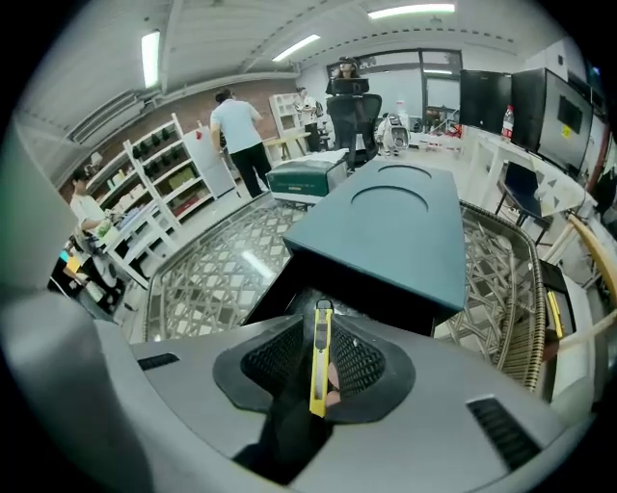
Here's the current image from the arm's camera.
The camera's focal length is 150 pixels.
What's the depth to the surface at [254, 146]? 1198 mm
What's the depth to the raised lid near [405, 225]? 112 mm
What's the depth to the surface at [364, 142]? 1178 mm
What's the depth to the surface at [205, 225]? 2021 mm
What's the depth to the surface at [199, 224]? 2131 mm
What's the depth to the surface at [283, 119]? 3536 mm
